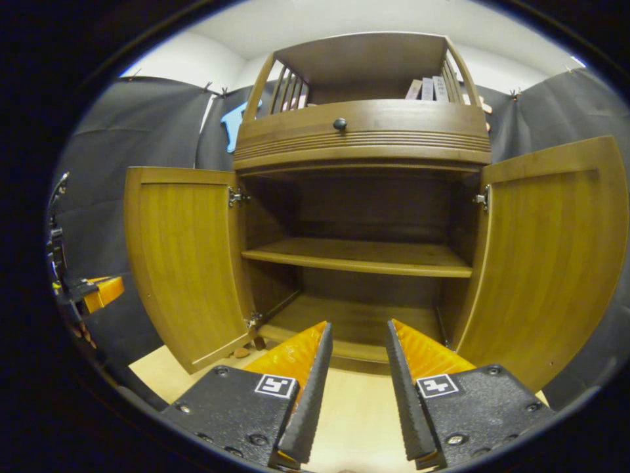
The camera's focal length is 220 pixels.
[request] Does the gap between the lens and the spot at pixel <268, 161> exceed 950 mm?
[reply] no
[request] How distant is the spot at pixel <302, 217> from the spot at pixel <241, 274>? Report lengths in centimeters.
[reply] I get 38.7 cm.
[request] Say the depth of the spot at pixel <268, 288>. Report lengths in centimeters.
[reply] About 65.7 cm.
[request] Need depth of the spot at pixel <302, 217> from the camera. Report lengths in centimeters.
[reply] Depth: 84.0 cm.
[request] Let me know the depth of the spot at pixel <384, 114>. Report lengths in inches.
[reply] It's 12.7 in away.
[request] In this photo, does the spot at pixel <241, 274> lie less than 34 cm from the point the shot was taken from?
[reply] no
